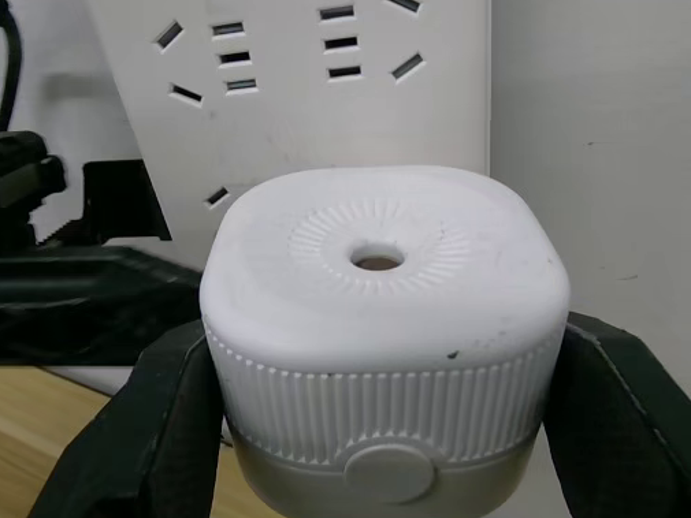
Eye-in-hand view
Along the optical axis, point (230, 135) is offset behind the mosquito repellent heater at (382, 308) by 0.052 m.
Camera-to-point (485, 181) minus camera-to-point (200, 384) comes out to 0.024 m.
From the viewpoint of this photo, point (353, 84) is 0.113 m away.
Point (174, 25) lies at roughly 0.113 m from the camera.
